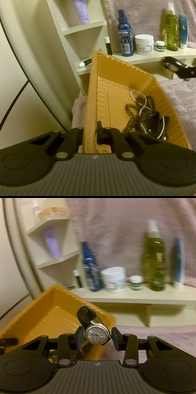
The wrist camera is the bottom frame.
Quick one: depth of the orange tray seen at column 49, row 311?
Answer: Depth: 32.1 cm.
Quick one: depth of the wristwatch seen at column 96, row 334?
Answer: Depth: 12.5 cm.
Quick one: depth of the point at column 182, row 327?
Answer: Depth: 24.8 cm.
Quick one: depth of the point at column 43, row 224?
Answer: Depth: 24.5 cm.
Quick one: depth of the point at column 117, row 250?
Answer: Depth: 29.7 cm.
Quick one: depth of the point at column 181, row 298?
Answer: Depth: 21.8 cm.
